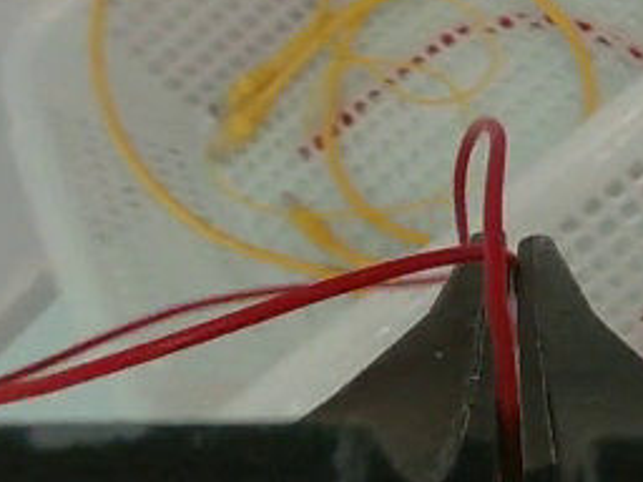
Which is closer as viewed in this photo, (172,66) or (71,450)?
(71,450)

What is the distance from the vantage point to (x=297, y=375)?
1.160ft

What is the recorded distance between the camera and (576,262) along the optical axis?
0.357 meters

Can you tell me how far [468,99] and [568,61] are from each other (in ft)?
0.175

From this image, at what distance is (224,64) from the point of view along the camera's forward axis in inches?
21.39

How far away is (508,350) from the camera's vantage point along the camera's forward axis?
0.323 ft

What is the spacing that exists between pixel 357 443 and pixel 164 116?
0.515 m

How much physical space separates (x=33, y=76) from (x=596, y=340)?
439 millimetres

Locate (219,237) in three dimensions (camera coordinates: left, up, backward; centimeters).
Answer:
(4.7, 0.3, -50.1)

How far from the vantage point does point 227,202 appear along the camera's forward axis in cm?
53.2

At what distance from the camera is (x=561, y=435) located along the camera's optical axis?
2.93 inches

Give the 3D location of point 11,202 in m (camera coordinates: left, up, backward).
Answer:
(0.165, 0.023, -0.576)

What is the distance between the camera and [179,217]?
500 mm

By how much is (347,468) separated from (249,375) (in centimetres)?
39.7

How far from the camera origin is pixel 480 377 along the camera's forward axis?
3.61 inches

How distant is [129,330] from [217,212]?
0.127 m

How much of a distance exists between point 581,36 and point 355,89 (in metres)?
0.123

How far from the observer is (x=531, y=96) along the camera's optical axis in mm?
460

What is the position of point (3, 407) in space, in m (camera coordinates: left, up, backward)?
(0.168, -0.089, -0.586)
